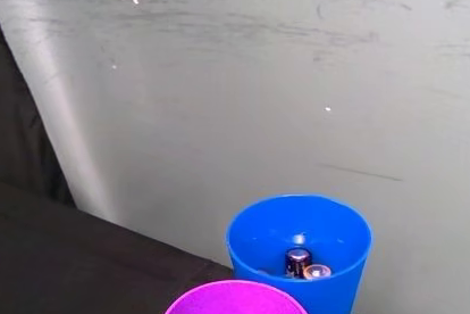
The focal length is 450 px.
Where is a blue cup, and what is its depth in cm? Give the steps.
Pixel: (277, 224)
Endpoints: (251, 206), (355, 294)
Size in the image = √((355 − 251)² + (294 − 206)²) = 136 px
Real size ≈ 6.6 cm
Depth = focal length × real size ÷ size in the image = 450 × 6.6 ÷ 136 = 21.8 cm
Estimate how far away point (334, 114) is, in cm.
60.9
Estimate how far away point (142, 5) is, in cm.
69.8
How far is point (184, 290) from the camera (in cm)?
42.2
